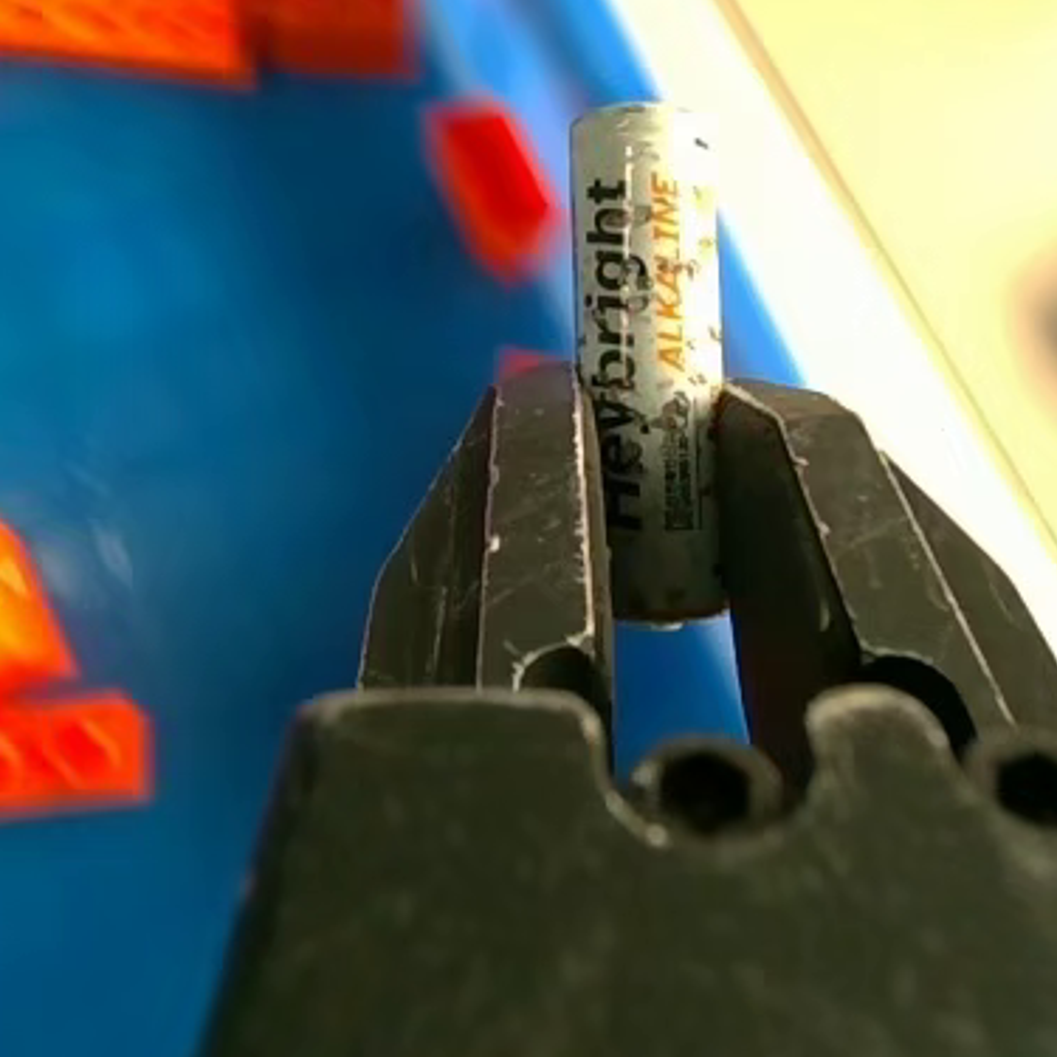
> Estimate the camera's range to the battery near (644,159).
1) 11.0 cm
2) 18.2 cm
1
